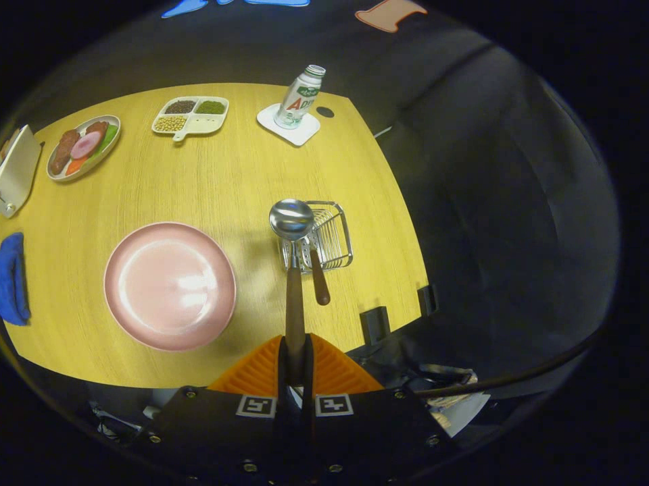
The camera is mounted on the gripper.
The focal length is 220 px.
Can you see whether the point at (x=343, y=379) or the point at (x=322, y=111) is farther from the camera? Format: JSON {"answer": "point at (x=322, y=111)"}
how far is the point at (x=244, y=94) from the point at (x=215, y=349) in real life
Give it in centimetres. No need to be exact. Format: JSON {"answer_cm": 70}
Guess how far the point at (x=334, y=275) is from the lens. Give it in centimetres. No need to be exact. Format: JSON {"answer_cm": 39}
Is distance camera to the point at (x=215, y=349) smaller than 50 cm? Format: JSON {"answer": true}
Say the depth of the point at (x=244, y=94). Give it in centimetres. No need to be exact. Format: JSON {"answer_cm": 46}
Estimate the camera's range to the point at (x=174, y=167). Give it in centimetres. No need to be exact. Format: JSON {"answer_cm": 32}
